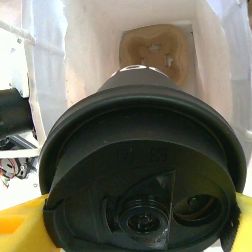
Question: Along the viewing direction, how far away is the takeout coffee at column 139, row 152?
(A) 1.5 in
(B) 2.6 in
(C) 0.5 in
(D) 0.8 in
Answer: (B)

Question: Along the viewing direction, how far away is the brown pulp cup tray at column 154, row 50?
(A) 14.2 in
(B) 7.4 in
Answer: (A)

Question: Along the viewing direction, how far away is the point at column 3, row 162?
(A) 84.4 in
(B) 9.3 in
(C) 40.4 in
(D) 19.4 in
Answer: (D)

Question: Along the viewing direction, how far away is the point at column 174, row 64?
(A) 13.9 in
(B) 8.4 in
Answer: (A)

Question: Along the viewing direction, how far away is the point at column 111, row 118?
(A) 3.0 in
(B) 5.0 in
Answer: (A)

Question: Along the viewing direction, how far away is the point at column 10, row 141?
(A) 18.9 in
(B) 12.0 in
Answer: (A)

